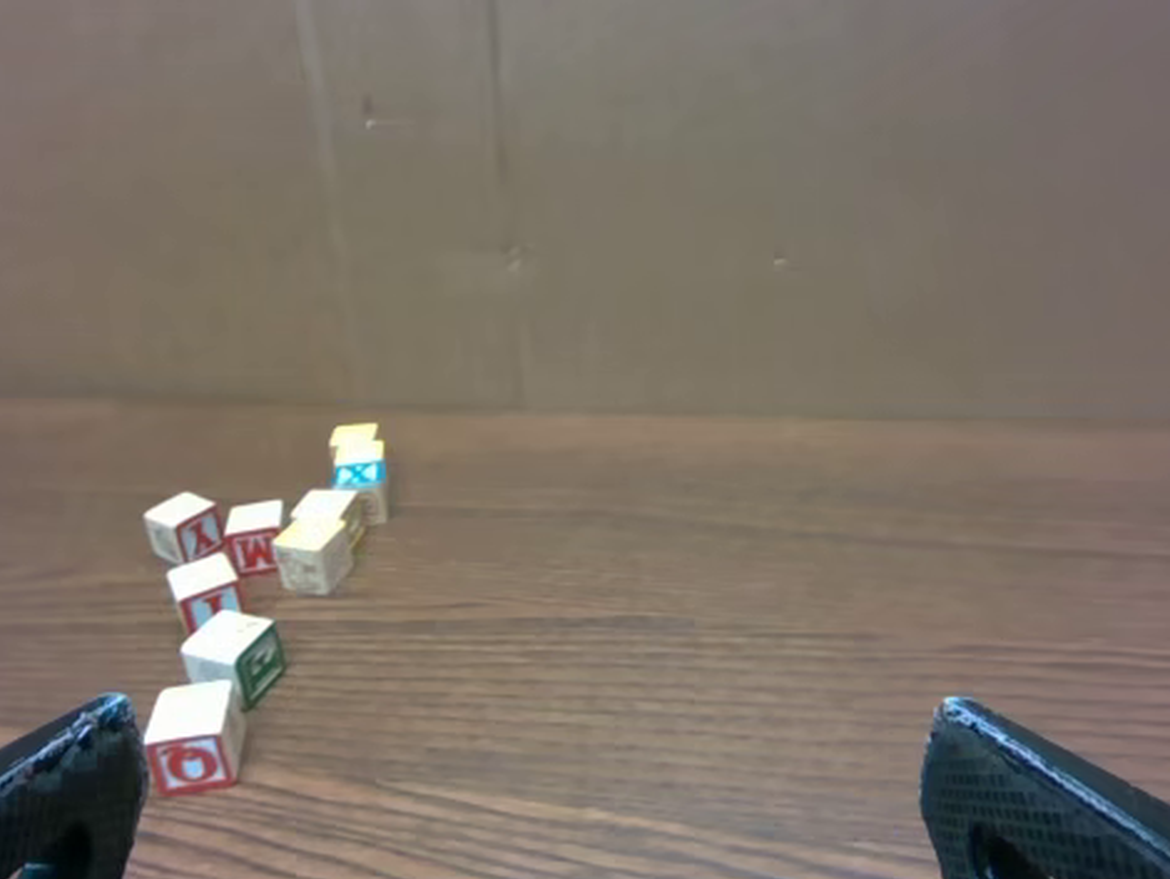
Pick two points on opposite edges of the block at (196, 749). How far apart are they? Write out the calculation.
Real span: about 4.2 cm
Edges: (187, 685), (202, 791)
Span in pixels = sqrt((202 - 187)^2 + (791 - 685)^2) = 107 px
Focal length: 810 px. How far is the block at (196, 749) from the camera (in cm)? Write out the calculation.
Distance from the camera = focal length * real span / span in pixels = 810 * 4.2 / 107 = 31.8 cm
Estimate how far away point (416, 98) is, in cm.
56.4
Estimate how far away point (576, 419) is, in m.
0.624
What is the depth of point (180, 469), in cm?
59.4
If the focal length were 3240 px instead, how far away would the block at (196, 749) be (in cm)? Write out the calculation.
Distance from the camera = focal length * real span / span in pixels = 3240 * 4.2 / 107 = 127.2 cm
